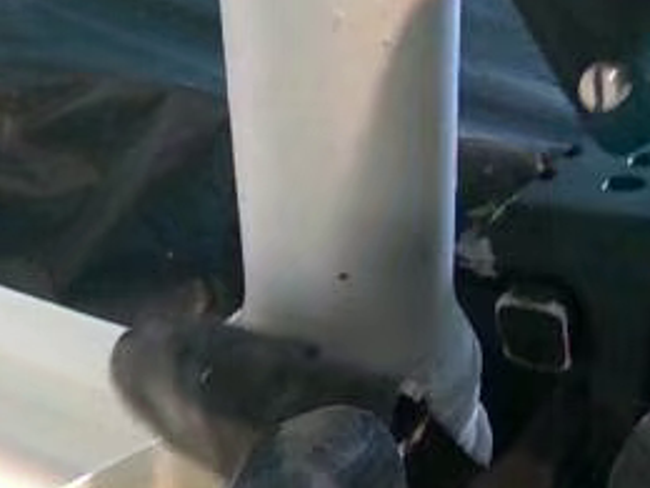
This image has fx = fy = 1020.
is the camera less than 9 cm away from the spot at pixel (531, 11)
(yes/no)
no

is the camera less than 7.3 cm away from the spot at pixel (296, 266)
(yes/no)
no

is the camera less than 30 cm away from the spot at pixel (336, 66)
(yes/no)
yes

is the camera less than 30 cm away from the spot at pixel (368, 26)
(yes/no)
yes

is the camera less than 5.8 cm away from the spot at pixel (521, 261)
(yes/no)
no

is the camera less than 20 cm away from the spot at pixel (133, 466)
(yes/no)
yes

